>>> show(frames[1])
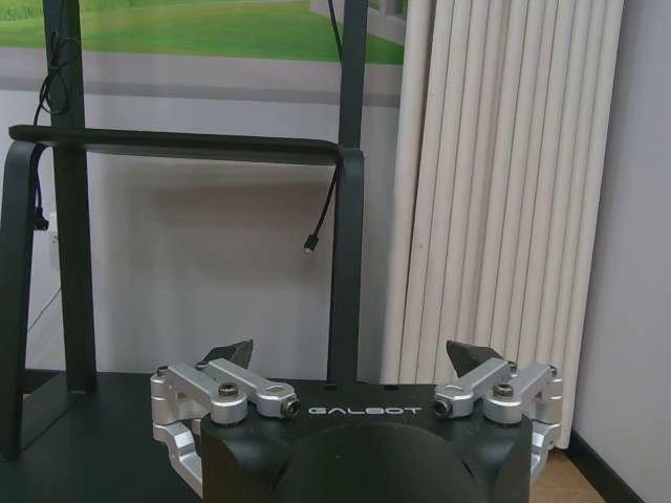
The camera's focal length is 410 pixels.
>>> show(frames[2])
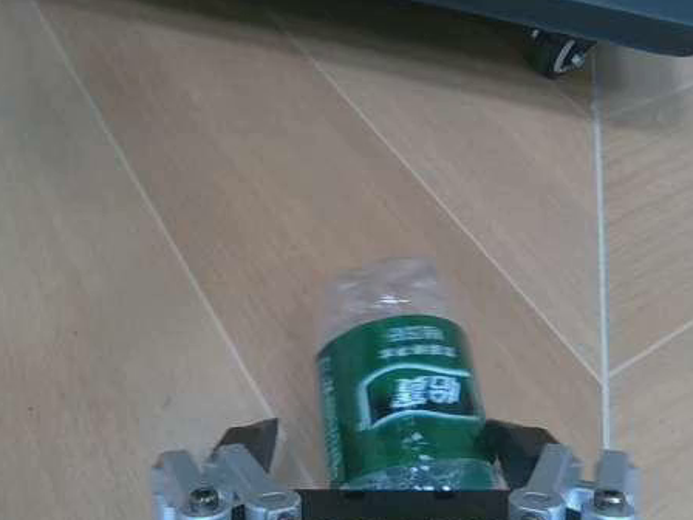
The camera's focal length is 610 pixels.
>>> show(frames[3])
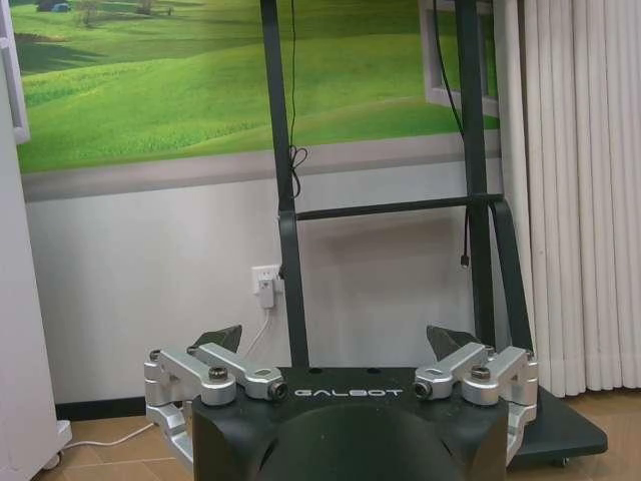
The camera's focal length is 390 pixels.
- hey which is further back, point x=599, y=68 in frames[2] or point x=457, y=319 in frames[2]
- Point x=599, y=68 in frames[2]
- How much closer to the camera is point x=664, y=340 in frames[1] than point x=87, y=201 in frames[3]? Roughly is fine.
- 53 centimeters
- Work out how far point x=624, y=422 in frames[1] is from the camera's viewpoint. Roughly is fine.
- 70 centimeters
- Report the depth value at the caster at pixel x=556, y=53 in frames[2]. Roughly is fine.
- 40 centimeters
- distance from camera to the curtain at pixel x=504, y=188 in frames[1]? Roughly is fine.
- 74 centimeters
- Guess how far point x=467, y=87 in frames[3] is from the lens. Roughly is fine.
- 103 centimeters
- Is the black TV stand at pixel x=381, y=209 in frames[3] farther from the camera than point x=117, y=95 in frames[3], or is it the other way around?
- Point x=117, y=95 in frames[3]
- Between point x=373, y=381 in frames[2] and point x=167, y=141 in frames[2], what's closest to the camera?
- Point x=373, y=381 in frames[2]
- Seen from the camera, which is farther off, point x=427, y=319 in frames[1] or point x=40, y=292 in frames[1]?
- Point x=40, y=292 in frames[1]
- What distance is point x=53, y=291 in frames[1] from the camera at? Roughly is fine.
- 93 centimeters
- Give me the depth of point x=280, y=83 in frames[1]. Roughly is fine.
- 85 centimeters
